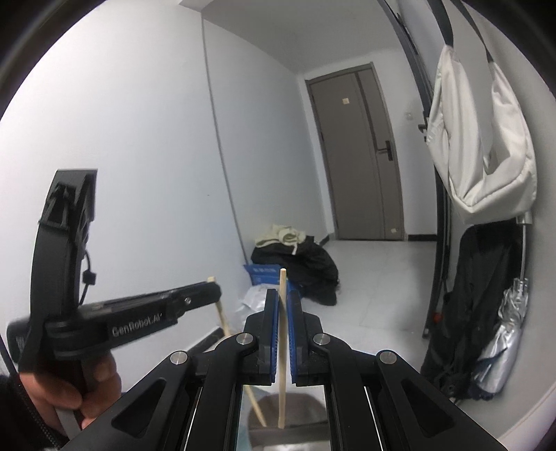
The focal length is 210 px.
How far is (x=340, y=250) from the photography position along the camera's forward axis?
2254 millimetres

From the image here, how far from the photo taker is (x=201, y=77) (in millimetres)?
1030

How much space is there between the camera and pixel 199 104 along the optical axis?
1.060 meters

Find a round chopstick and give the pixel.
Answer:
(282, 347)

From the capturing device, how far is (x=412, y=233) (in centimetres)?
208.1

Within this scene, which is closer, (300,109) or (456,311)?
(456,311)

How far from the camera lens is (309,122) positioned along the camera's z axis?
7.283 feet

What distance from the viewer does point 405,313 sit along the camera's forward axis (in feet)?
3.567

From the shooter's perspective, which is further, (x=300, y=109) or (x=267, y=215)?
(x=300, y=109)

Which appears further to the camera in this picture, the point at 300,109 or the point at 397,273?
the point at 300,109

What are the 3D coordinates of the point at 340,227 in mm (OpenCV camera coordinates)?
(690, -153, 2570)

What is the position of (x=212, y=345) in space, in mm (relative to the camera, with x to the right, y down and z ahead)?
(-438, 641, 1142)

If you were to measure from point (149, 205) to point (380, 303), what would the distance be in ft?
4.784

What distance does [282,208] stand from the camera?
1814 mm

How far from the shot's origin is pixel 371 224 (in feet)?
7.660

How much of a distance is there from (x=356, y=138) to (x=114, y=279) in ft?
7.938

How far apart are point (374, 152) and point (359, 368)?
237.6 cm

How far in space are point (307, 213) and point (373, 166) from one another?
0.903 meters
